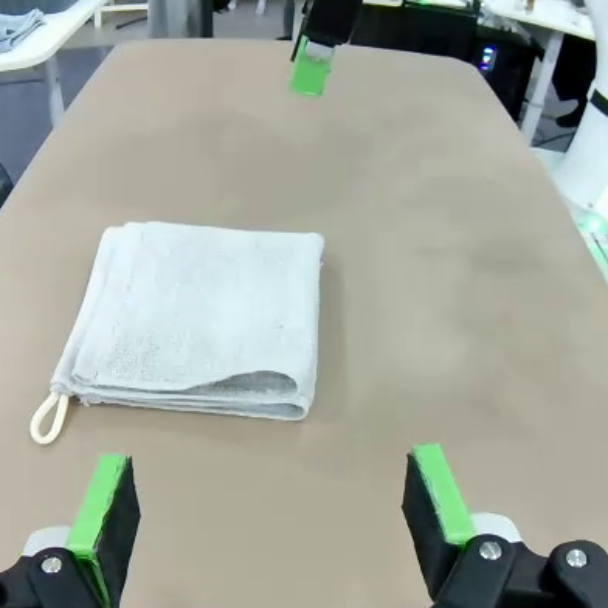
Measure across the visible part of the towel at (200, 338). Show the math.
Actual size ≈ 18.1 cm
Opposite edges: (72, 331), (317, 345)
Size in pixels = √((317 − 72)² + (345 − 331)²) = 245 px
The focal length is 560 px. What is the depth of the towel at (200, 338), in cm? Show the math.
Distance = focal length × actual size / size in pixels = 560 × 18.1 / 245 = 41.4 cm
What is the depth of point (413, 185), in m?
0.57
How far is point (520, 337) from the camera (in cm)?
42.5
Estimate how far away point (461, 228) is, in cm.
51.8
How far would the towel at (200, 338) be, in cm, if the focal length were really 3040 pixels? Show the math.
Distance = focal length × actual size / size in pixels = 3040 × 18.1 / 245 = 224.6 cm
